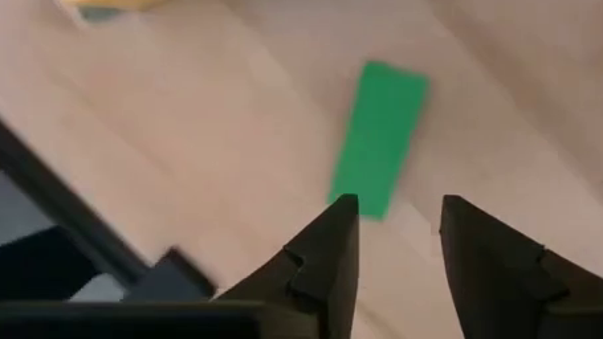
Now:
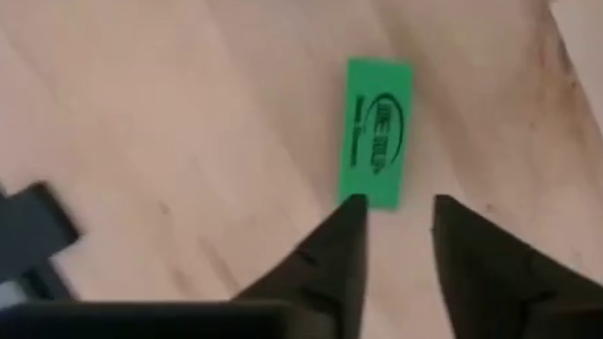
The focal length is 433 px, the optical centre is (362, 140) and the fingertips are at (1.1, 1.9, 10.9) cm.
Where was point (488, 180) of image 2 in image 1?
[596, 153]
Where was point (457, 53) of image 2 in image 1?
[530, 30]
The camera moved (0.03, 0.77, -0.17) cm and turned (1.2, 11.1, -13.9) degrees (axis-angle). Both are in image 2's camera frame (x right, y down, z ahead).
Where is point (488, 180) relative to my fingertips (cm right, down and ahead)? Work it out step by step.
Match in image 1: (596, 153)
Lens distortion: small
With the camera's turn undone = (596, 153) rotated by (-1.2, -11.1, 13.9) degrees = (488, 203)
Disparity in y = 203 - 180 = 23 px
Pixels from centre = 203 - 140 = 63 px
Depth = (focal length × move down - pixels from centre × move ahead) / disparity = (433 × 0.77 - 63 × (-0.17)) / 23 = (333.41 - (-10.71)) / 23 = 344.12 / 23 = 15.0 cm
Right of the camera = (x - centre x) × depth / focal length = (488 - 362) × 15.0 / 433 = 4.4 cm
Down from the camera = (y - centre y) × depth / focal length = (180 - 140) × 15.0 / 433 = 1.4 cm
From the fingertips = (right, down, depth) - fingertips = (4.4, 1.4, 15.0) - (1.1, 1.9, 10.9) = (3.3, -0.5, 4.1) cm
If I closed now, would that point be between the fingertips? no
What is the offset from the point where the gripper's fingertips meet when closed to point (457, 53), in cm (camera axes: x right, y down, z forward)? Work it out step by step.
Match in image 1: (530, 30)
Lens distortion: small
With the camera's turn undone = (530, 30) rotated by (-1.2, -11.1, 13.9) degrees = (458, 77)
Disparity in y = 77 - 53 = 24 px
Pixels from centre = 77 - 140 = -63 px
Depth = (focal length × move down - pixels from centre × move ahead) / disparity = (433 × 0.77 - (-63) × (-0.17)) / 24 = (333.41 - 10.71) / 24 = 322.7 / 24 = 13.4 cm
Right of the camera = (x - centre x) × depth / focal length = (457 - 362) × 13.4 / 433 = 2.9 cm
Down from the camera = (y - centre y) × depth / focal length = (53 - 140) × 13.4 / 433 = -2.7 cm
From the fingertips = (right, down, depth) - fingertips = (2.9, -2.7, 13.4) - (1.1, 1.9, 10.9) = (1.8, -4.6, 2.5) cm
If I closed now, would that point be between the fingertips? no
